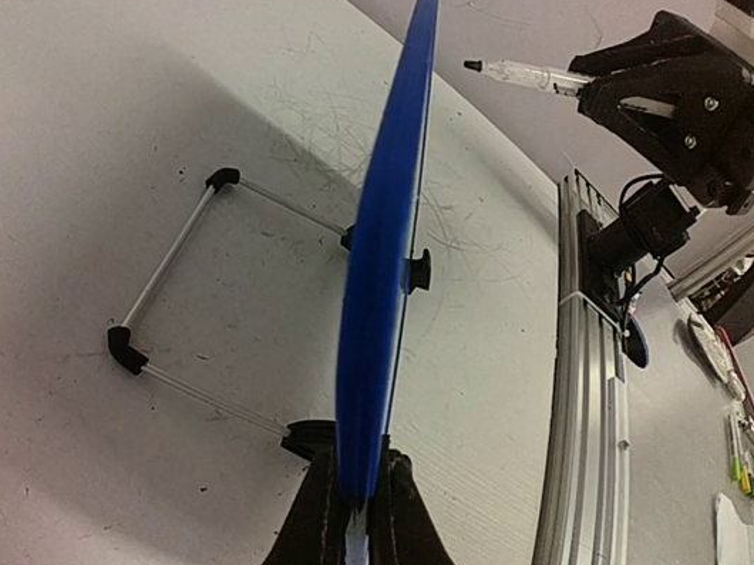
- Starting at the blue strip seen at x=396, y=201 in the picture, which horizontal direction leads toward the white marker seen at x=524, y=73, right or left?
- right
- For someone standing behind the camera and looking the same way, is the white marker seen at x=524, y=73 to their left or right?
- right
- Does the blue strip seen at x=396, y=201 fail to be nearer the lens than the white marker seen at x=524, y=73?
- no
